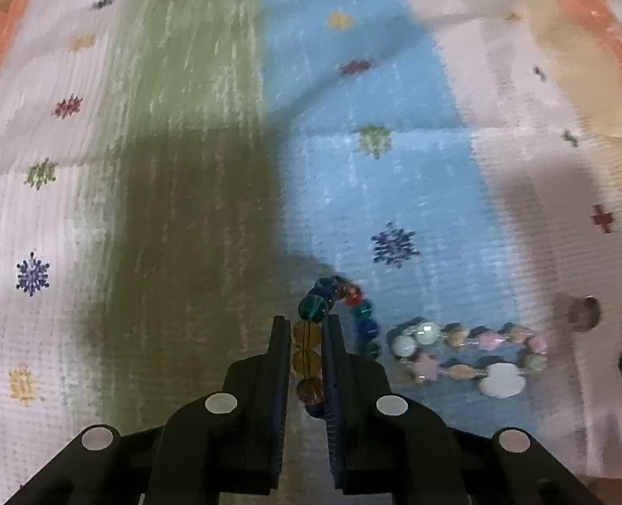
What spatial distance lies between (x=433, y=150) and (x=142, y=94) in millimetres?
175

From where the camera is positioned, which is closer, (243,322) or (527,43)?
(243,322)

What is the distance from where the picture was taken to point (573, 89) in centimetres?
23.5

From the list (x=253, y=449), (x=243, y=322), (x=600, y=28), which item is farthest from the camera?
(x=600, y=28)

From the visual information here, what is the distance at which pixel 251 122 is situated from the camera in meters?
0.209

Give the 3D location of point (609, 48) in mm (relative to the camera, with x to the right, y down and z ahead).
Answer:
(293, -193, 268)

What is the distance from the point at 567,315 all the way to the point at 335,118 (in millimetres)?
166

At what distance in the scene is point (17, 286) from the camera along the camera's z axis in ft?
0.544

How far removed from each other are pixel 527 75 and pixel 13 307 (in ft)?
1.150

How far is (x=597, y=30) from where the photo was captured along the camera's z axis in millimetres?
279

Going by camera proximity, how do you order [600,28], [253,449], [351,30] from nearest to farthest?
[253,449] < [351,30] < [600,28]

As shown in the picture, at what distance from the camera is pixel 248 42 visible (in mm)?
232

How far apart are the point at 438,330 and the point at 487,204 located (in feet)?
0.245

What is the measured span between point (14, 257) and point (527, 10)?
429mm

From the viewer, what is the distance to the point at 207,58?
0.225m

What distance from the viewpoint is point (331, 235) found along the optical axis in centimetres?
18.8

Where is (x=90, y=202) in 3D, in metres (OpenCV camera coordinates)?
(-0.116, -0.025, 0.185)

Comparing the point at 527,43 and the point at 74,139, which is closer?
the point at 74,139

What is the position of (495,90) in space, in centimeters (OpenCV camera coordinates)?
(12.1, -10.4, 22.4)

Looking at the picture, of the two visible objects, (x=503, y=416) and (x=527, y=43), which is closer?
(x=503, y=416)

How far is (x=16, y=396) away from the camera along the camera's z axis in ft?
0.477

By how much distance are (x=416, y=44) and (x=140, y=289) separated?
0.226 metres

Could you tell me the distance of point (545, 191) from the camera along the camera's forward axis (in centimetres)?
20.2
